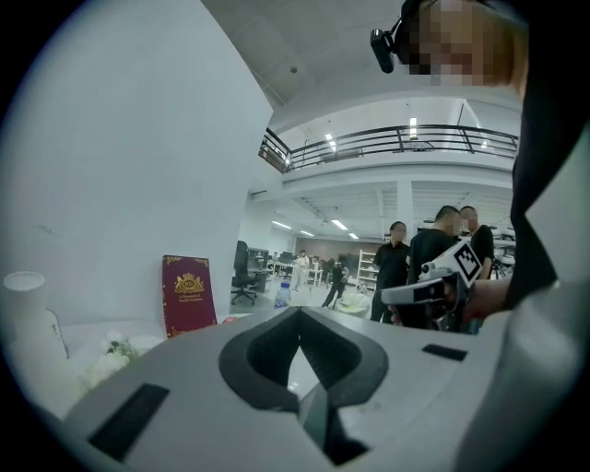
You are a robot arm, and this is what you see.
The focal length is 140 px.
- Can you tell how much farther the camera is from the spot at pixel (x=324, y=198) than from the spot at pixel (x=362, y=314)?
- Around 71 cm.
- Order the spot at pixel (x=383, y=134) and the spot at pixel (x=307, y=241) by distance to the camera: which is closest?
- The spot at pixel (x=383, y=134).
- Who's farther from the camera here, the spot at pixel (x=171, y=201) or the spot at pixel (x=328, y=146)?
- The spot at pixel (x=328, y=146).
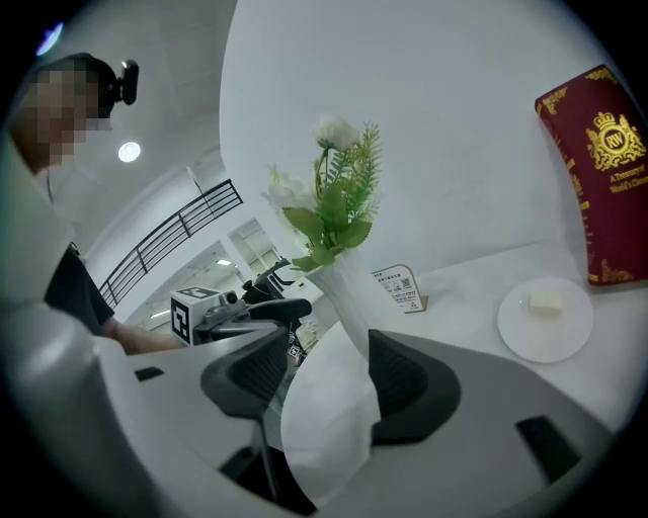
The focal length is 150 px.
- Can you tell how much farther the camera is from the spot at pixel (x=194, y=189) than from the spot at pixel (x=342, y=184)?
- Around 303 cm.
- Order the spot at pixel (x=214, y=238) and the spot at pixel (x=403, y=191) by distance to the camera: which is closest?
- The spot at pixel (x=403, y=191).
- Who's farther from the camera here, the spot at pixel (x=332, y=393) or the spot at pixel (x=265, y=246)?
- The spot at pixel (x=265, y=246).
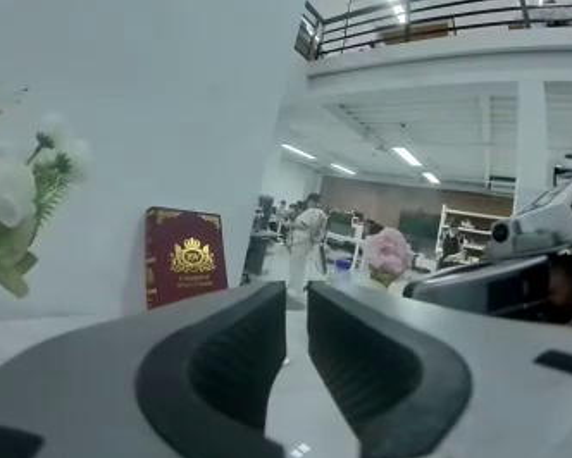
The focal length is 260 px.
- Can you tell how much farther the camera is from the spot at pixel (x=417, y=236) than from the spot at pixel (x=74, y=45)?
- Around 528 cm.
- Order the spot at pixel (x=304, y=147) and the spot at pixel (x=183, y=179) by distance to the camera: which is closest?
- The spot at pixel (x=183, y=179).
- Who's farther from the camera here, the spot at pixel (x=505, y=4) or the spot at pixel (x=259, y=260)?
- The spot at pixel (x=259, y=260).
